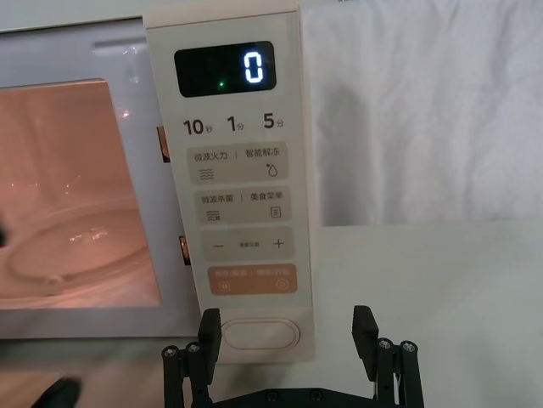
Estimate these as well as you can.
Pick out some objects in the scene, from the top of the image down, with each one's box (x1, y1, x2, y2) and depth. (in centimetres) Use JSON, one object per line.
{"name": "white cloth", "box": [302, 0, 543, 225], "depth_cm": 49.2}
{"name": "white microwave oven", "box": [0, 0, 314, 361], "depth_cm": 20.1}

